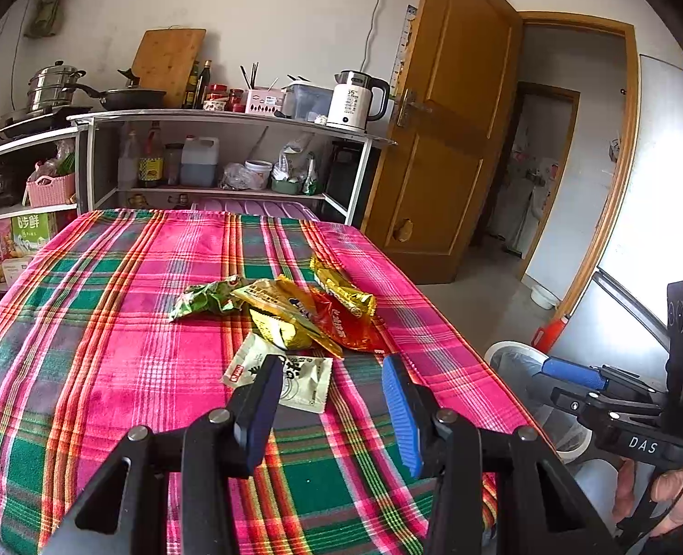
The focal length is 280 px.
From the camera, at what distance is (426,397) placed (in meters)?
0.087

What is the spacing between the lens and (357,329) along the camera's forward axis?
0.298m

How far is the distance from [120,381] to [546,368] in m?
0.337

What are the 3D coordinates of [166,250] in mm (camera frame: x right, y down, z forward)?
(-244, -41, 342)

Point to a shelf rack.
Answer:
[224,123]

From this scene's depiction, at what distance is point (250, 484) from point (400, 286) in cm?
33.1

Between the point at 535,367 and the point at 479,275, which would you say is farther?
the point at 479,275

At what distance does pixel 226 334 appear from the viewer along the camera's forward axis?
0.241 metres

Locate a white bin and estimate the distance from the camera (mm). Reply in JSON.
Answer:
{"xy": [515, 363], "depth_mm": 427}

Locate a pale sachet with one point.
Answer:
[289,376]

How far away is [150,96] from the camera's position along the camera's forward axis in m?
0.685

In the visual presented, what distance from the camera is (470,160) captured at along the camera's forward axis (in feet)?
4.312

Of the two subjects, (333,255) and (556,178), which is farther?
(556,178)

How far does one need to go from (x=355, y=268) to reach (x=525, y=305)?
2.036 metres

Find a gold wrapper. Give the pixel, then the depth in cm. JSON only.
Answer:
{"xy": [341, 285], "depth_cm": 32.6}

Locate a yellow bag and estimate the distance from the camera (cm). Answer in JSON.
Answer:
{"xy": [284, 316], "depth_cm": 21.1}

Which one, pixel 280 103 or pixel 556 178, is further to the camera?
pixel 556 178

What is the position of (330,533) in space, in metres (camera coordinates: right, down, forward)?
(-0.004, 0.147, 0.114)

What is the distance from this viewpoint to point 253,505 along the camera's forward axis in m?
0.119

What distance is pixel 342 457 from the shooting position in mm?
165

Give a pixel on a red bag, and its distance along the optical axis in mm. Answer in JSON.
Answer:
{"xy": [344, 325], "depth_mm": 297}

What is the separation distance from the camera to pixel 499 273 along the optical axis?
232.9 centimetres

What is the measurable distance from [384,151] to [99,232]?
1067mm
